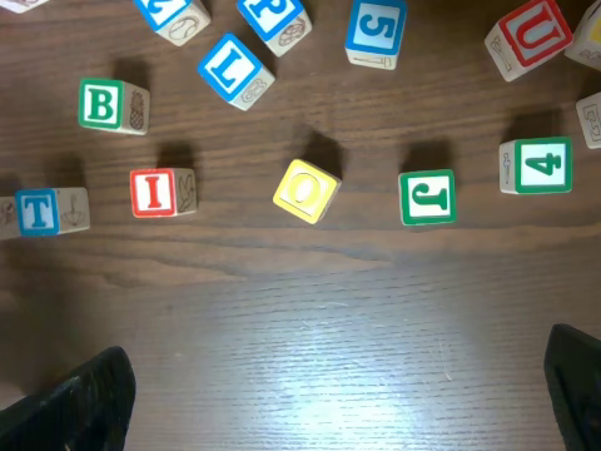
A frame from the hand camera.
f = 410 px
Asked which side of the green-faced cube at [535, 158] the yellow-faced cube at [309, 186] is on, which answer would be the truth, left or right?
left
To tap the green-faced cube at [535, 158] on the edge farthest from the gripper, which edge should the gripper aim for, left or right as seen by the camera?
right
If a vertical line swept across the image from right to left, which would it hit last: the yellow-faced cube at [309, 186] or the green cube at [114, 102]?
the green cube
